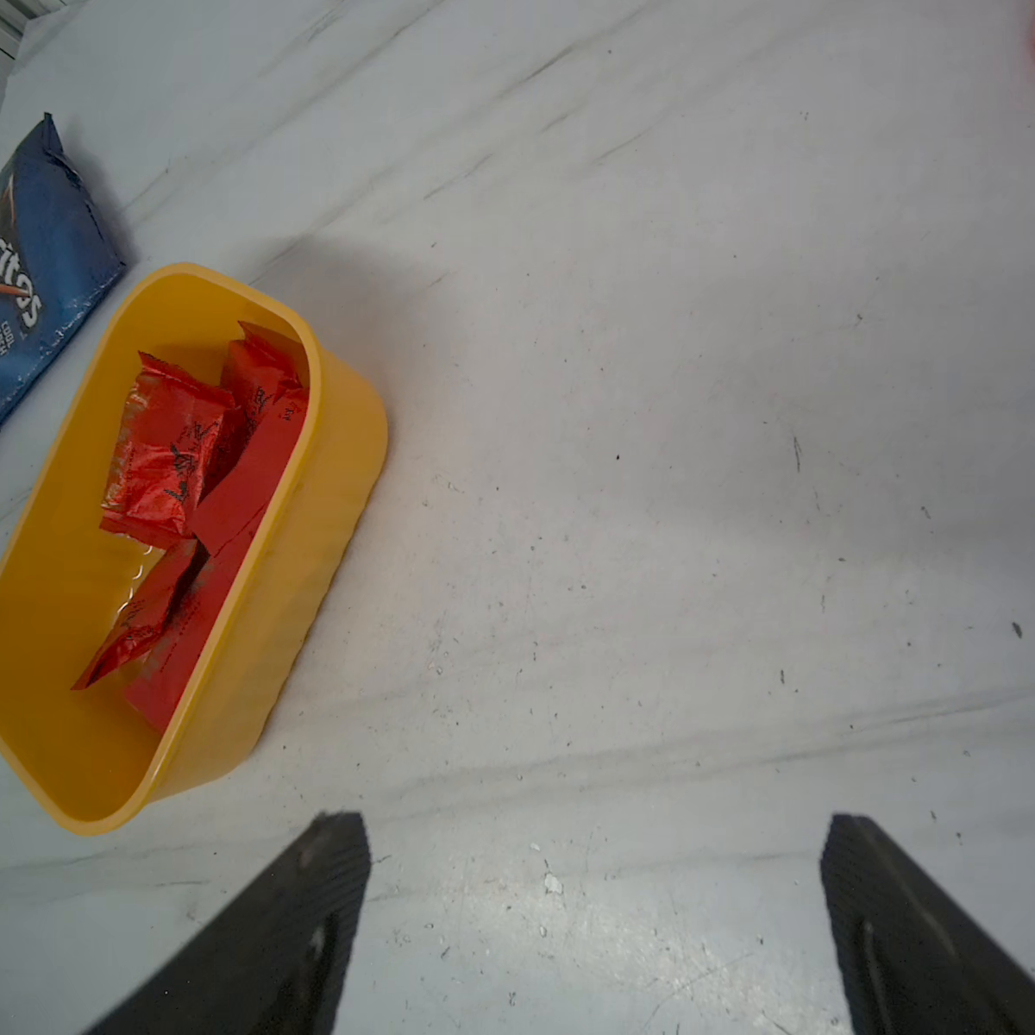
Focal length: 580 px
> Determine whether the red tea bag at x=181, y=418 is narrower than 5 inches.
Yep.
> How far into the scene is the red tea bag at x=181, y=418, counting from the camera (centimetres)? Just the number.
30.0
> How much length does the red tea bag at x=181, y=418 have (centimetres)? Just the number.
8.4
